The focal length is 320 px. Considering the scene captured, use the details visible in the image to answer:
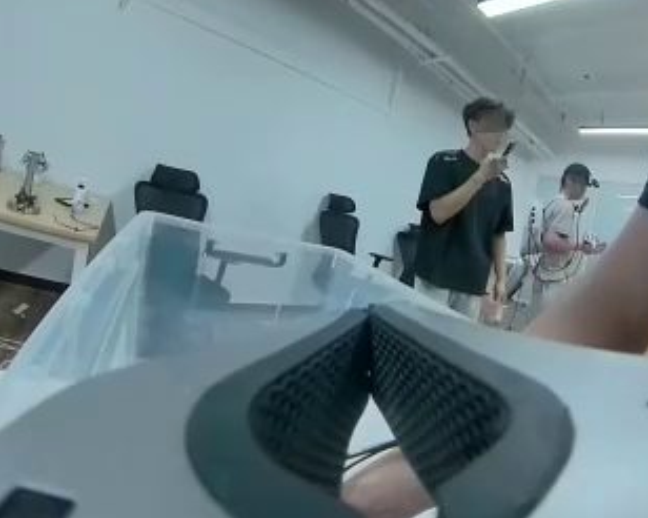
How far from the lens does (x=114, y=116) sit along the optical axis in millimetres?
1850

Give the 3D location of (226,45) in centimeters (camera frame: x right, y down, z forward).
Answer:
(-81.7, -157.2, 203.6)

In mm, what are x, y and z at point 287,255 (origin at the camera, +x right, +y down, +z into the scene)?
(-80, -6, 711)

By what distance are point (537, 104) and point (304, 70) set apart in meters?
4.065

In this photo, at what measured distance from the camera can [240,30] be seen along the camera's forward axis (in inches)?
80.45

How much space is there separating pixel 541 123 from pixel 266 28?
192.17 inches

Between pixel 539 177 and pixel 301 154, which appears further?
pixel 539 177

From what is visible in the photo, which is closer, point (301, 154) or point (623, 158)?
point (301, 154)

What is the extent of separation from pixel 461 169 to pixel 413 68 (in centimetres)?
242.0

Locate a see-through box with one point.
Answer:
(127, 295)

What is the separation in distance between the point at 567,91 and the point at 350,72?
3.764m

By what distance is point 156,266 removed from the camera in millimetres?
611

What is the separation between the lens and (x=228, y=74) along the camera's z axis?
2129 millimetres

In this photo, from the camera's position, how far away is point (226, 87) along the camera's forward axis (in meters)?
2.159

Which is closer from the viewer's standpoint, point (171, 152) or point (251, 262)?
point (251, 262)

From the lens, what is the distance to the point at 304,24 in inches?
89.00

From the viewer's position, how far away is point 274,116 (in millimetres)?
2426

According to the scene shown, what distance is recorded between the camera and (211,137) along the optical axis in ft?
7.339
